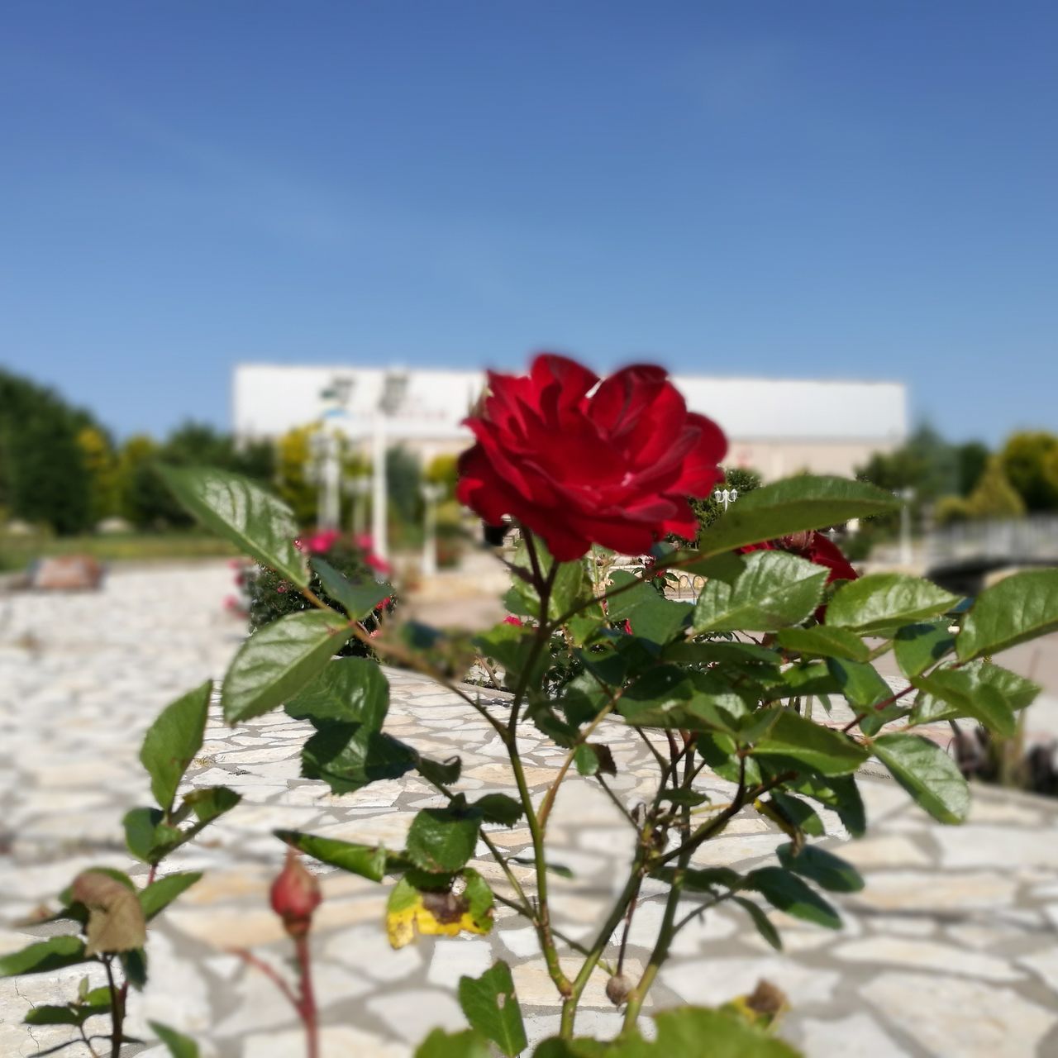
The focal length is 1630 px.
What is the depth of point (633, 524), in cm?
49.4
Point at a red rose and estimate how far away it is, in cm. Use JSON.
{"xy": [589, 457], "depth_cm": 50.0}
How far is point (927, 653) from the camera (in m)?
0.583
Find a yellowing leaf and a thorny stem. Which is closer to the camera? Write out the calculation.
Yellowing leaf: pixel (435, 913), depth ~ 58.7 cm
Thorny stem: pixel (412, 662), depth ~ 49.8 cm
Depths: 49.8 < 58.7
Answer: thorny stem
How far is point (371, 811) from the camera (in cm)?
72.3
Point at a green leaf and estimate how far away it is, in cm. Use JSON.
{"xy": [793, 510], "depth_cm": 49.9}
